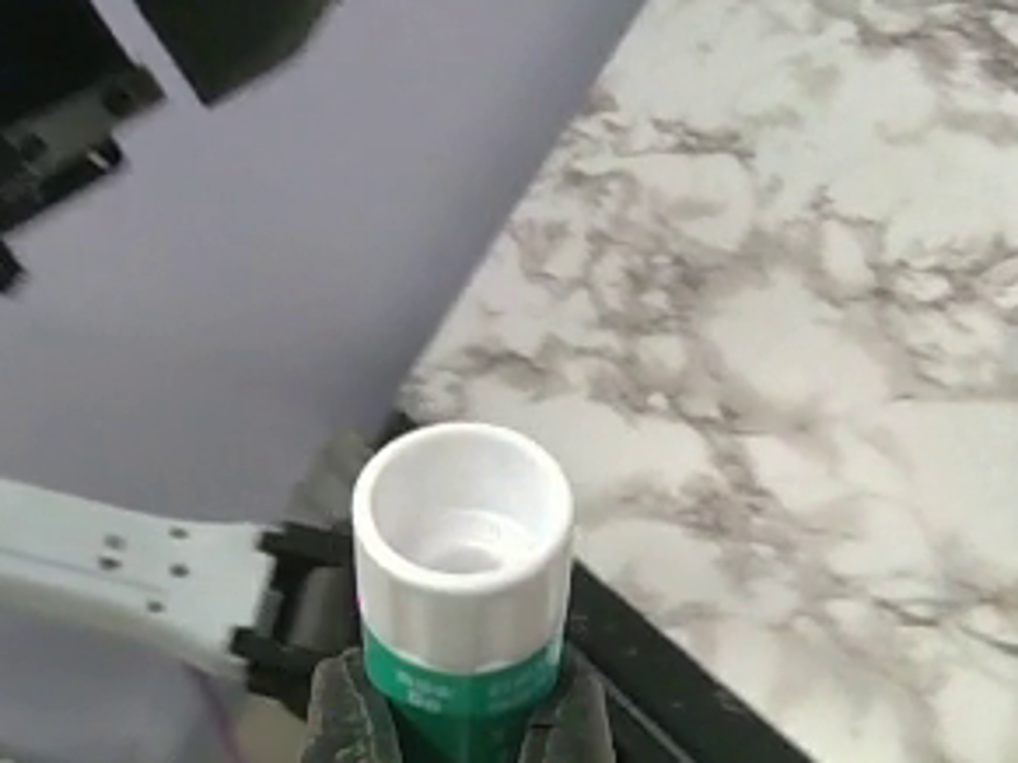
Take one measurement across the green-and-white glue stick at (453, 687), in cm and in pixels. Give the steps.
True size ≈ 1.6 cm
Edge pixels: (379, 687), (550, 687)
Apparent size = 550 − 379 = 171 px
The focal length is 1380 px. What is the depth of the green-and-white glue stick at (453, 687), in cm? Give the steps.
Distance from the camera = focal length × true size ÷ apparent size = 1380 × 1.6 ÷ 171 = 12.9 cm
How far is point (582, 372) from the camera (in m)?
0.76
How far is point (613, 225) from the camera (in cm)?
79.2
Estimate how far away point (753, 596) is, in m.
0.60
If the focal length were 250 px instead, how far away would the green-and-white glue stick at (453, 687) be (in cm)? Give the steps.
Distance from the camera = focal length × true size ÷ apparent size = 250 × 1.6 ÷ 171 = 2.3 cm
